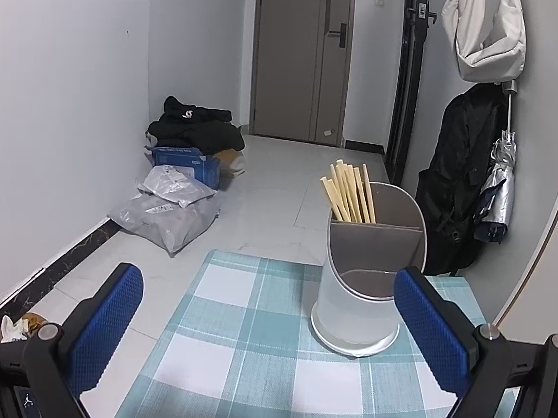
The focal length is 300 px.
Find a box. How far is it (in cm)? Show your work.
Position in the image: (205, 169)
Endpoints: (152, 147), (219, 174)
Size in pixels = sqrt((219 - 152)**2 + (174 - 147)**2) = 72 px
Physical size ~ 36.3 cm
Distance from the camera = focal length * physical size / size in pixels = 300 * 36.3 / 72 = 151.2 cm
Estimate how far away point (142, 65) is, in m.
1.21
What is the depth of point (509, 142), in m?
0.46
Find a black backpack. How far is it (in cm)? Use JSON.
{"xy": [456, 184], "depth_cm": 53.8}
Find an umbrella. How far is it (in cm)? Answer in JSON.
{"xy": [497, 189], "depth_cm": 45.4}
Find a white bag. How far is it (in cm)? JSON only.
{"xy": [494, 62], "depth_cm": 41.1}
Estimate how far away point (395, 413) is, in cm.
22.3
